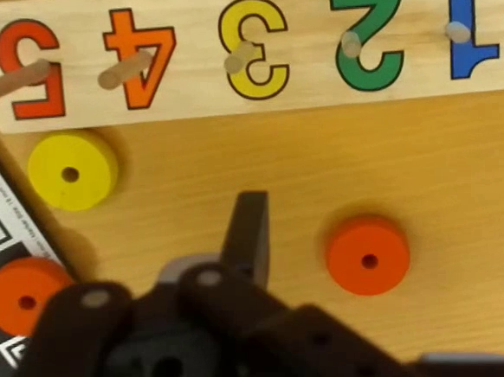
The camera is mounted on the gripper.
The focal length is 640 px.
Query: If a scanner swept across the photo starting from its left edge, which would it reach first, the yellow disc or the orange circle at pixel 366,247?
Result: the yellow disc
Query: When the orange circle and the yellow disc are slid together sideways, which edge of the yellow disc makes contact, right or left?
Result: right
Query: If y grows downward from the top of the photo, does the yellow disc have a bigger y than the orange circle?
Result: no
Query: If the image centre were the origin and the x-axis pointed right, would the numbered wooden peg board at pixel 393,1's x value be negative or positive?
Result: positive
